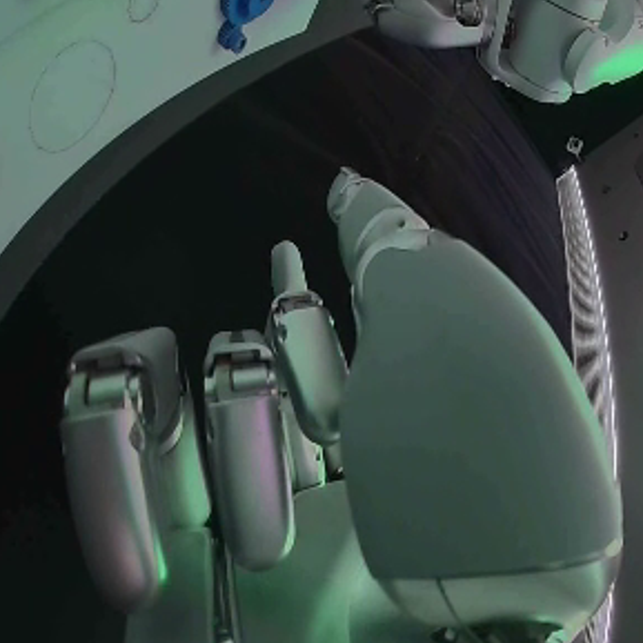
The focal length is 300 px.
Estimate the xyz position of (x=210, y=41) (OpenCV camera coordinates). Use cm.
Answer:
(-10.5, -19.0, 21.0)

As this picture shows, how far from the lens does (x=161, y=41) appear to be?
166 millimetres

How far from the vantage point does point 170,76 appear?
203 mm

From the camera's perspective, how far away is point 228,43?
0.214 meters

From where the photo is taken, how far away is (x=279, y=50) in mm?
366

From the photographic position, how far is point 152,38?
158 millimetres

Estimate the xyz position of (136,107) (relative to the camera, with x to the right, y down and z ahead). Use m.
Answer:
(-0.153, -0.131, 0.195)

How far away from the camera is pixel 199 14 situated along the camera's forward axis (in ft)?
0.578

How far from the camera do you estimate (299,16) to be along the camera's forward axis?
0.294 m

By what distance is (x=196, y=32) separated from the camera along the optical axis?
0.189 metres

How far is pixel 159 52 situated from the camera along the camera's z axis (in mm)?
173
